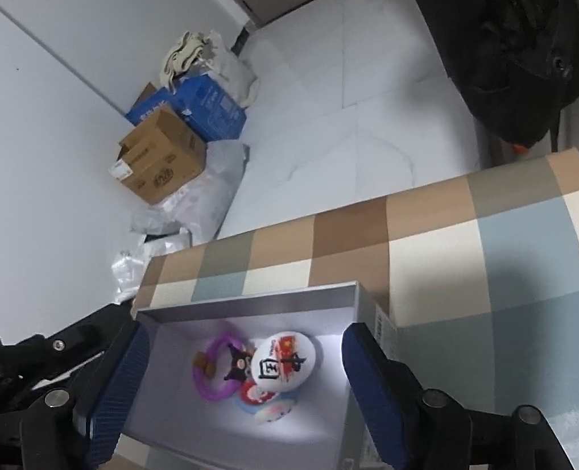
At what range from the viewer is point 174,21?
1599 mm

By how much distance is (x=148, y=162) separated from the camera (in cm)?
106.5

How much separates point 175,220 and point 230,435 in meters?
0.95

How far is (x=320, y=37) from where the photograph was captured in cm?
154.9

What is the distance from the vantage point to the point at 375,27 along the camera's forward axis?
4.323 ft

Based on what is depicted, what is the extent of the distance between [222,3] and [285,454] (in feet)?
8.49

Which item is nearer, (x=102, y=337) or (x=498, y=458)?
(x=498, y=458)

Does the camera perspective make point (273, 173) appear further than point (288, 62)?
No

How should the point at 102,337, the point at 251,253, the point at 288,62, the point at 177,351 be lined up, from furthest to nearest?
the point at 288,62
the point at 251,253
the point at 177,351
the point at 102,337

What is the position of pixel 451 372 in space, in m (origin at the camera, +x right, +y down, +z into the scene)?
(0.090, 0.074, 0.166)

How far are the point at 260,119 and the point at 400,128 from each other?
65.5cm

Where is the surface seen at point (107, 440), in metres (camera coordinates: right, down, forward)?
(-0.042, 0.051, 0.066)

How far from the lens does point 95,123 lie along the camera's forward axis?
3.657 ft

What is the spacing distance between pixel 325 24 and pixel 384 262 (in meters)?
1.79

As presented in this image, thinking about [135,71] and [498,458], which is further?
[135,71]

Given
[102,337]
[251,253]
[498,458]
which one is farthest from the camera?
[251,253]

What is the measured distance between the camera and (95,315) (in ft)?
0.48

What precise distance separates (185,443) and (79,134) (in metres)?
1.18

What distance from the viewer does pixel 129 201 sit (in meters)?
1.19

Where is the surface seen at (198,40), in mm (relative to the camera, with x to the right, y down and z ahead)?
(-347, -791, 1224)

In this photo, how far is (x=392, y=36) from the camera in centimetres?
120.3

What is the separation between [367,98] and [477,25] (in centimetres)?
86.1

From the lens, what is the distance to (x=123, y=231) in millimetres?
1152
